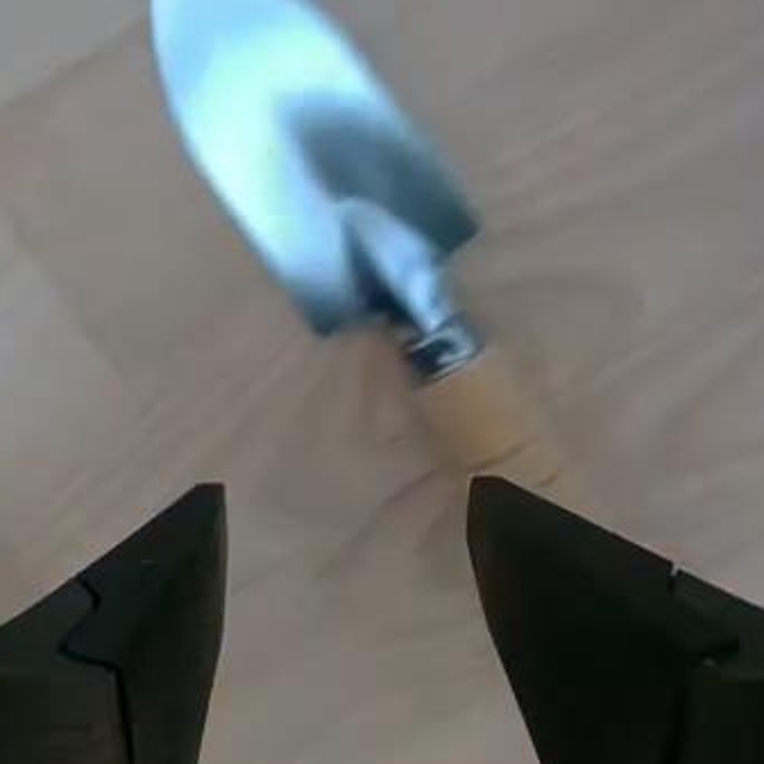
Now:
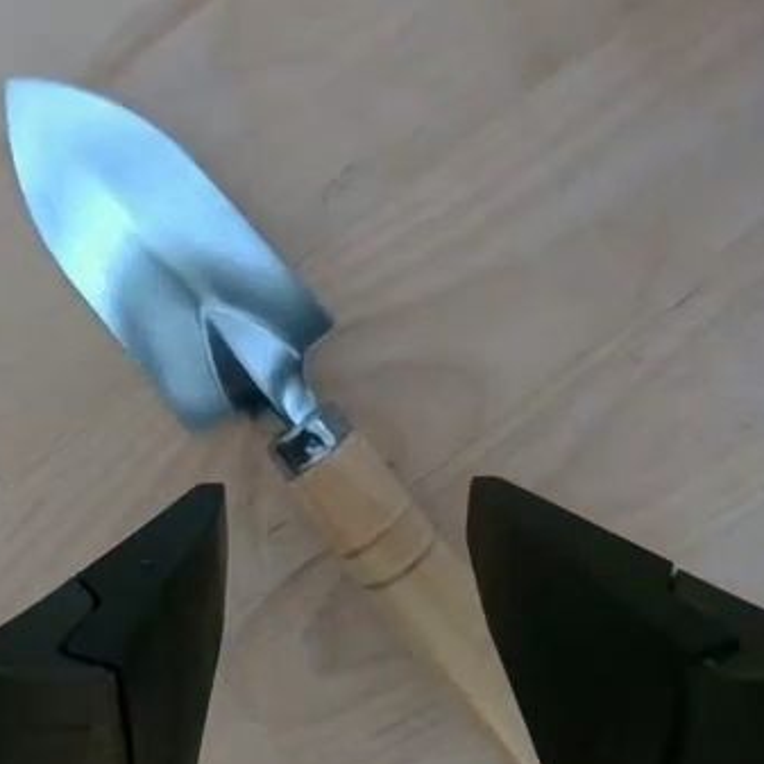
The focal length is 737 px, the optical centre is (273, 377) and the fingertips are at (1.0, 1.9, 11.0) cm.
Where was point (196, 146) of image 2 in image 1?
[350, 27]
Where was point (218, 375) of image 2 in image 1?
[351, 278]
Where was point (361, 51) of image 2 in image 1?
out of view
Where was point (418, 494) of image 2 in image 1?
[550, 410]
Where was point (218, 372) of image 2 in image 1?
[351, 276]
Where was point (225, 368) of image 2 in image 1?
[359, 271]
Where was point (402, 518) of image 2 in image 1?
[528, 436]
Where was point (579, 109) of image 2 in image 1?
out of view
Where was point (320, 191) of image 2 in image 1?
[479, 85]
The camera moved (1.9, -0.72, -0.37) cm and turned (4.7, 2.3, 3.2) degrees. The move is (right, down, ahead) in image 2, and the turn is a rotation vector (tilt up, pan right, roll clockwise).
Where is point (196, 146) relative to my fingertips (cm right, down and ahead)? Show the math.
In image 1: (350, 27)
Lens distortion: small
Corrected for the turn = (350, 27) rotated by (-4.7, -2.3, -3.2) degrees = (301, 97)
Parallax in x = 301 - 196 = 105 px
Pixels from centre = 301 - 273 = 28 px
Depth = (focal length · move right - pixels from centre · move ahead) / parallax = (737 · 1.9 - 28 · (-0.37)) / 105 = (1400.3 - (-10.36)) / 105 = 1410.66 / 105 = 13.4 cm
Right of the camera = (x - centre x) · depth / focal length = (196 - 273) · 13.4 / 737 = -1.4 cm
Down from the camera = (y - centre y) · depth / focal length = (146 - 377) · 13.4 / 737 = -4.2 cm
From the fingertips = (right, down, depth) - fingertips = (-1.4, -4.2, 13.4) - (1.0, 1.9, 11.0) = (-2.4, -6.1, 2.4) cm
Between the fingers? no
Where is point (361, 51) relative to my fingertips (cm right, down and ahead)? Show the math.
In image 1: out of view, so can't triangulate
Depth ≈ 13.2 cm
Right of the camera = (x - centre x) · depth / focal length = (361 - 273) · 13.2 / 737 = 1.6 cm
Down from the camera = (y - centre y) · depth / focal length = (51 - 377) · 13.2 / 737 = -5.8 cm
From the fingertips = (right, down, depth) - fingertips = (1.6, -5.8, 13.2) - (1.0, 1.9, 11.0) = (0.6, -7.7, 2.2) cm
Between the fingers? no
